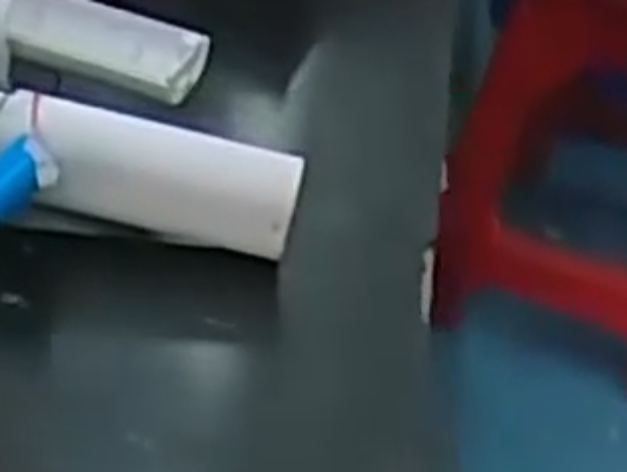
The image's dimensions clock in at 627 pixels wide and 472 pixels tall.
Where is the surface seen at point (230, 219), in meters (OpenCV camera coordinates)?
(-0.023, -0.005, 0.386)

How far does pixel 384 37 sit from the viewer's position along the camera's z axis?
547mm

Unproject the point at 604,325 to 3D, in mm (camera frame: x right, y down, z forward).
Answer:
(301, 92, 1456)

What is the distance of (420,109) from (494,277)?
2.674ft

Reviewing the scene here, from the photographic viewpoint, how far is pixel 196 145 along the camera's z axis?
0.380 m

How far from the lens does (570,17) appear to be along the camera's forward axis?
118.7 cm

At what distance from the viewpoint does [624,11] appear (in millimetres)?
1223

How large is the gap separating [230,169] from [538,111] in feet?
3.035

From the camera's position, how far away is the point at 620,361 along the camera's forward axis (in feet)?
4.789

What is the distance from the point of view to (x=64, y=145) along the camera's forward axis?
0.374 meters

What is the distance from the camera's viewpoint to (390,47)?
1.827 ft

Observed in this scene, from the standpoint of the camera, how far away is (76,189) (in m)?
0.379

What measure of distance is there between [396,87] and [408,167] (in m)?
0.061

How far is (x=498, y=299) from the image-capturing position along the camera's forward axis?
54.64 inches

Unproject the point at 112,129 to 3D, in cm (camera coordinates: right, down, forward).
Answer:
(-5.5, -2.9, 37.7)

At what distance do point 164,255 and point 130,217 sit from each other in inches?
0.69
